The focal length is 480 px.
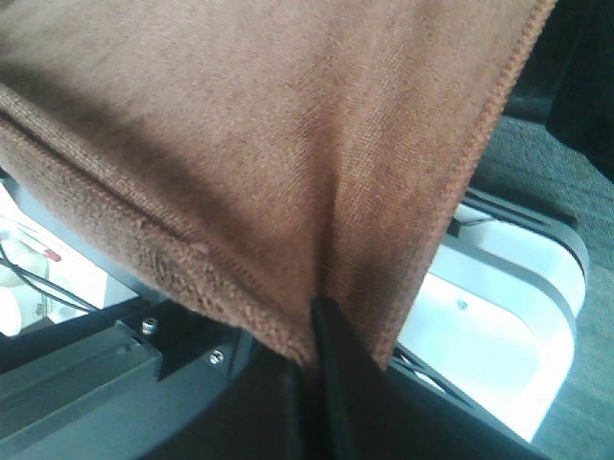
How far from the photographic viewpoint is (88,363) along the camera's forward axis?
26.8cm

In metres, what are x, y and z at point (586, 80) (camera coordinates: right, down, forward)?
(0.133, -0.063, 0.230)

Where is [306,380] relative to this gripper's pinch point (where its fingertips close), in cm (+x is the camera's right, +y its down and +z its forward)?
(0.0, 0.0, -3.0)

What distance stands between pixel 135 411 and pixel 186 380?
0.039 meters

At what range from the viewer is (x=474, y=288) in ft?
1.507

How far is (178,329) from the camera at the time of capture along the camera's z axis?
310 mm

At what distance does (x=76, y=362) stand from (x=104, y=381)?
2.2 centimetres

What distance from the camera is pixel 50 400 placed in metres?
0.239

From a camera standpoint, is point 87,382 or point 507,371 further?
point 507,371

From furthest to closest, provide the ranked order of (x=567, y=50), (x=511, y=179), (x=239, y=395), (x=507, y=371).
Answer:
(x=511, y=179) → (x=507, y=371) → (x=567, y=50) → (x=239, y=395)

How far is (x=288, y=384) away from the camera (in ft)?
0.262

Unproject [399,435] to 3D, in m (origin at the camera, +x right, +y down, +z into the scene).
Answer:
(0.012, 0.030, 0.065)

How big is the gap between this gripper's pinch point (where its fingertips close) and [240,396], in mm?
45

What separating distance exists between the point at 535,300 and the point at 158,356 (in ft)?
1.123

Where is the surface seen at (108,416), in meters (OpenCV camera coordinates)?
(-0.115, 0.118, 0.282)

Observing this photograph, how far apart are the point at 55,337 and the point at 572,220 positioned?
868 millimetres

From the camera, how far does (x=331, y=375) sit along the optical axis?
8.4 cm

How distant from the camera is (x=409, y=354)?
1.336 ft

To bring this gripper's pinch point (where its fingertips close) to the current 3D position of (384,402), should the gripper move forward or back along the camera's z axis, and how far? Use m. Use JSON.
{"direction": "back", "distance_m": 0.046}

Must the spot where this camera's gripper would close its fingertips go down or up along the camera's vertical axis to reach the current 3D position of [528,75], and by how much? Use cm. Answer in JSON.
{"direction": "up", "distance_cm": 10.1}

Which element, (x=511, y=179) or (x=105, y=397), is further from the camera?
(x=511, y=179)

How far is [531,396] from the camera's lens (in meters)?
0.462

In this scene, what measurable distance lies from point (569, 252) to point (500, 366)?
211 mm

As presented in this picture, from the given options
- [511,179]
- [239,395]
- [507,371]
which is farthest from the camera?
[511,179]

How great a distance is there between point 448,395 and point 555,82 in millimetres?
218

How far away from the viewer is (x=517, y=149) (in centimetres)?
90.6

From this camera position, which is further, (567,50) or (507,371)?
(507,371)
